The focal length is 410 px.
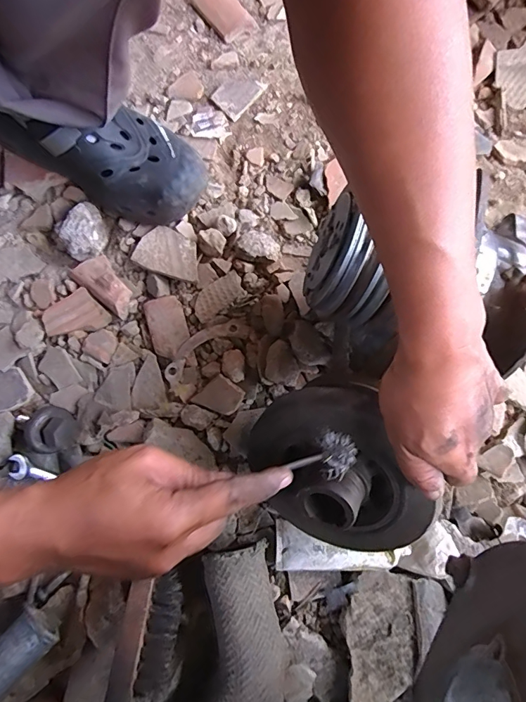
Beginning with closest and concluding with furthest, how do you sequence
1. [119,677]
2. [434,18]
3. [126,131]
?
[434,18] < [119,677] < [126,131]

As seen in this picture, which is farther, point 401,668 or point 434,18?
point 401,668

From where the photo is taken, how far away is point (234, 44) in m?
0.563

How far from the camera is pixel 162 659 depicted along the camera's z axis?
34.6 centimetres

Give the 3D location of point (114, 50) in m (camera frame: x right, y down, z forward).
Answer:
(-0.111, -0.224, 0.307)

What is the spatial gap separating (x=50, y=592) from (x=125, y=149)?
0.463m

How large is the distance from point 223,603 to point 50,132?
489 millimetres

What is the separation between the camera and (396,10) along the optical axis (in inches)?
6.46

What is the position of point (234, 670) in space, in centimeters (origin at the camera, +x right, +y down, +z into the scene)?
(-2.4, 26.8, 34.4)

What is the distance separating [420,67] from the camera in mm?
173

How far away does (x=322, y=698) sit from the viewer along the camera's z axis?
0.378 metres

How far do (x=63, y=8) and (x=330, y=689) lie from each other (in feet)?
1.849

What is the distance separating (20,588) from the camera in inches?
15.79

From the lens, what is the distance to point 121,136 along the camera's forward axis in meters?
0.456

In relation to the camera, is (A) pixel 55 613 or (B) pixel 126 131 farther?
(B) pixel 126 131

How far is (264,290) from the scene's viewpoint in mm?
490

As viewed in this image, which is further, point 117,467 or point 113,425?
point 113,425

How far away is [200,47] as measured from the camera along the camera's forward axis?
0.561 meters

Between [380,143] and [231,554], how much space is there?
341mm

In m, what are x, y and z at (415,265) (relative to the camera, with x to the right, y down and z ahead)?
(0.078, -0.044, 0.210)

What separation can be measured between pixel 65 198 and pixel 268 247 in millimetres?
260

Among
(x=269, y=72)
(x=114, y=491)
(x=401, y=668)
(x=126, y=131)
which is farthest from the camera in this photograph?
(x=269, y=72)

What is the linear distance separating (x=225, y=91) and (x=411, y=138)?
1.442ft
